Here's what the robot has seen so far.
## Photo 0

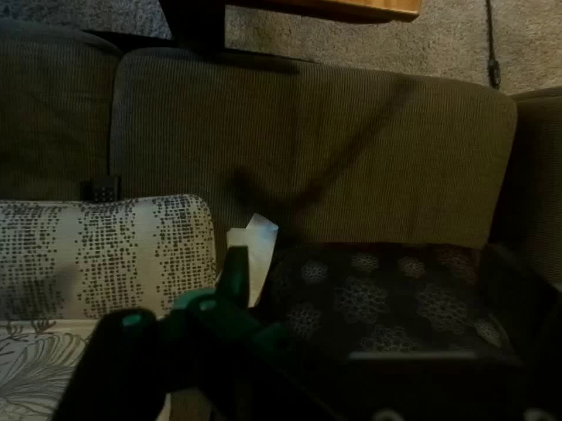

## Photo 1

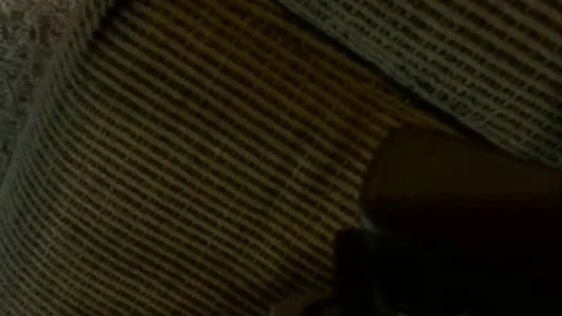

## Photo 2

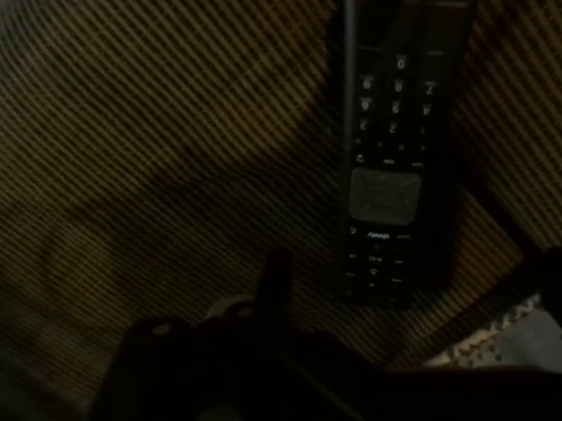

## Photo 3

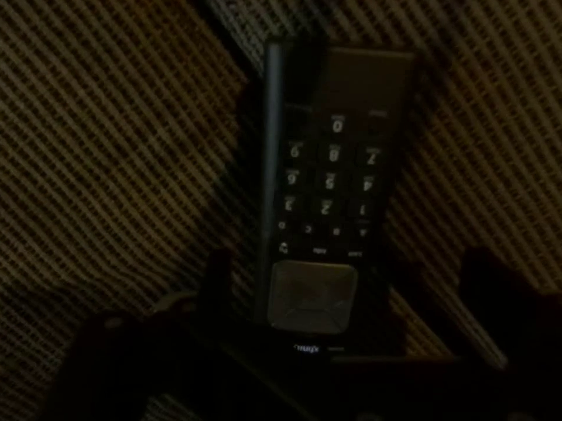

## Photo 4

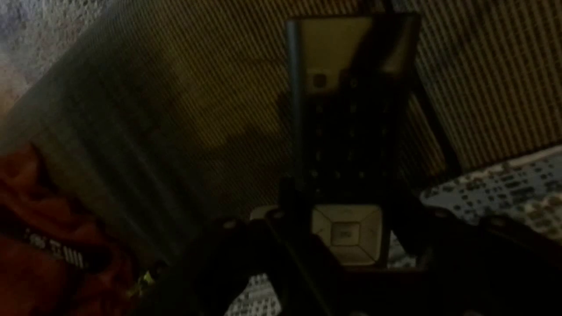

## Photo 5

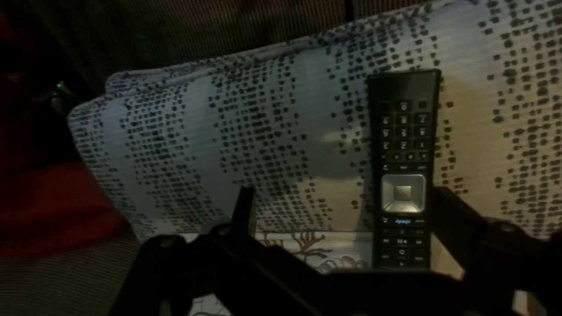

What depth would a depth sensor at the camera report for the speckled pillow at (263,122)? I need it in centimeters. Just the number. 29.1
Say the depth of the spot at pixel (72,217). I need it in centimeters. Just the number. 50.6
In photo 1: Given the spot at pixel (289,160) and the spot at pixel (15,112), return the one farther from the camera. spot at pixel (15,112)
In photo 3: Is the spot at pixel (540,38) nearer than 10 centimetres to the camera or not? no
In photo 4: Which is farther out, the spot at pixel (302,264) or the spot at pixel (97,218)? spot at pixel (97,218)
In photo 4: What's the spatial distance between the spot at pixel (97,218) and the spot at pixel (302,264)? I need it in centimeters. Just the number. 52.1
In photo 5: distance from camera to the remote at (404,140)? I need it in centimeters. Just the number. 24.8
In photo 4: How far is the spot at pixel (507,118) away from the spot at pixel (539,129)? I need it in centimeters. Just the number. 2.2
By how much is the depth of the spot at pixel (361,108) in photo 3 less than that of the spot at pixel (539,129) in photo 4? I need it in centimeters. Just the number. 9.9
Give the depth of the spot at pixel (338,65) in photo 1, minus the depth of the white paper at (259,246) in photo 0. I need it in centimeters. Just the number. -60.7
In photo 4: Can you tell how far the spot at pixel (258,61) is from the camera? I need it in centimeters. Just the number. 30.2
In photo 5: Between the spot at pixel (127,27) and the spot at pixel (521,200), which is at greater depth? spot at pixel (127,27)
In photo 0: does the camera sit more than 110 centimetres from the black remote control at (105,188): no
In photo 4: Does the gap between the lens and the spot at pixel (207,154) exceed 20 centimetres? yes
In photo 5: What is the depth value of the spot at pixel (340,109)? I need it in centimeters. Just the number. 26.6
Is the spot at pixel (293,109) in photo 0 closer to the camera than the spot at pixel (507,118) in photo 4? no
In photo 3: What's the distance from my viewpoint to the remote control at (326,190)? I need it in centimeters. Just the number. 15.5
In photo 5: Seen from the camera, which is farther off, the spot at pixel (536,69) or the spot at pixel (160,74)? spot at pixel (160,74)
